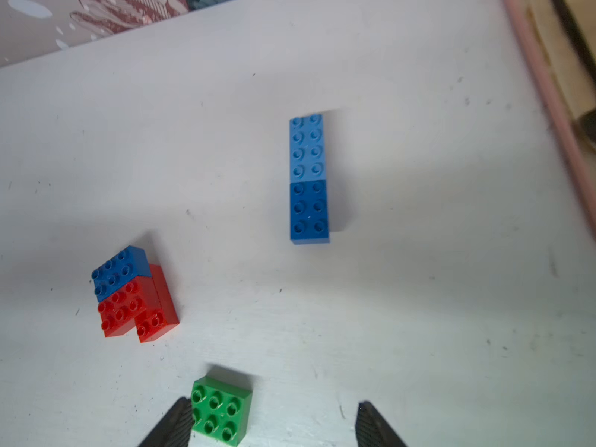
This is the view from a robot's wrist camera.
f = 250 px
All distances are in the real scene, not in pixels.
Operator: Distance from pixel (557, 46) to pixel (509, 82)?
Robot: 42 mm
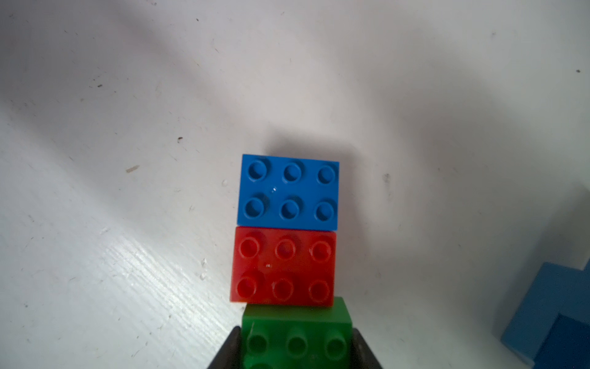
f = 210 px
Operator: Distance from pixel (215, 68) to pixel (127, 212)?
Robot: 93 mm
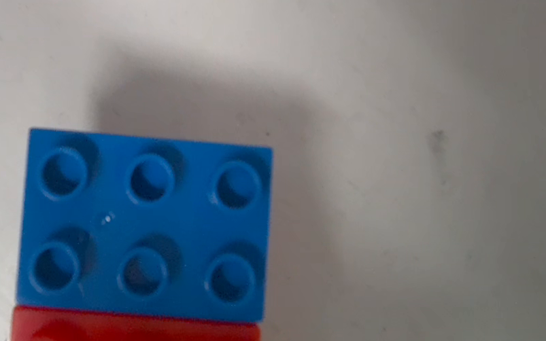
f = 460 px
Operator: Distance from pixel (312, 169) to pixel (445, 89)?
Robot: 38 mm
